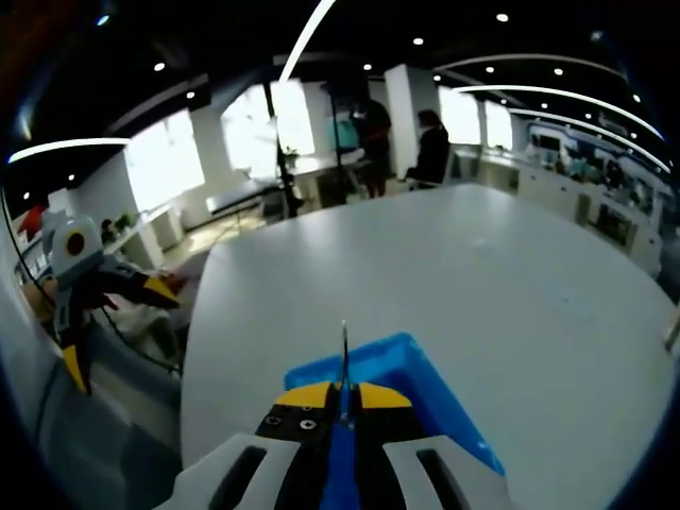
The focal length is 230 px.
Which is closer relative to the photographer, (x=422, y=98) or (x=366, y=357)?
(x=366, y=357)

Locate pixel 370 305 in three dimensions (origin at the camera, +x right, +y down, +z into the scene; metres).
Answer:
(0.040, 0.048, 0.326)

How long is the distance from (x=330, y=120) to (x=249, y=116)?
235.1 cm

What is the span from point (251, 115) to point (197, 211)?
1.975 m

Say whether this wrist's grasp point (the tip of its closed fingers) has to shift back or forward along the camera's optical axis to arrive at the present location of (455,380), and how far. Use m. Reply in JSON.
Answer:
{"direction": "forward", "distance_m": 0.078}

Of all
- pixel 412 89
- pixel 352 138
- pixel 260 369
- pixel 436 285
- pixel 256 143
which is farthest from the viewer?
pixel 412 89

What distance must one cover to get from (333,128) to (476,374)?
195.7cm

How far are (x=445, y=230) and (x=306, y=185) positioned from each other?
2554 mm

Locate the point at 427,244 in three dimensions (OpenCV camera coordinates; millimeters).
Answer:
(180, -59, 457)

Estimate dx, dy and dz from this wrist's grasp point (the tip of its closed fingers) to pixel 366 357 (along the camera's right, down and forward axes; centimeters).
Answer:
(1.7, 1.7, 7.5)

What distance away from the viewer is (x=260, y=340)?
0.290 meters

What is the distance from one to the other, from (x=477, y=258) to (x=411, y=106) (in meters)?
3.680

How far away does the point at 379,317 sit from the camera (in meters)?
0.303

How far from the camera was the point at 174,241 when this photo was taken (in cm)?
294.7

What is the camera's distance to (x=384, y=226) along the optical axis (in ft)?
1.836

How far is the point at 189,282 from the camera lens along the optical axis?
88.0 centimetres

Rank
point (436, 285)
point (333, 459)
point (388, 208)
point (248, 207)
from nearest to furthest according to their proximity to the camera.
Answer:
point (333, 459)
point (436, 285)
point (388, 208)
point (248, 207)

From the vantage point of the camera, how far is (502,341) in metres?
0.229

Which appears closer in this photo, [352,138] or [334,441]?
[334,441]

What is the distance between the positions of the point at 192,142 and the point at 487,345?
442.4 centimetres

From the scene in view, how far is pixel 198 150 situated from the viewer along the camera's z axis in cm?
288.9

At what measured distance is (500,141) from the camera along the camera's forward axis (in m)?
3.922

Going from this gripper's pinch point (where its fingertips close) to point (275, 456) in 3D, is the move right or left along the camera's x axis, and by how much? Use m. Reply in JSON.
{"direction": "left", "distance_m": 0.023}

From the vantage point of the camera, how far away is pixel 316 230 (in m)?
0.595

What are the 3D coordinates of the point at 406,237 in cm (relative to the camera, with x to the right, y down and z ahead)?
(14.3, -8.0, 49.6)

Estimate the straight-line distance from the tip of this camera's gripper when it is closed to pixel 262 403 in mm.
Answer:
149

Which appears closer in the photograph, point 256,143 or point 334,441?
point 334,441
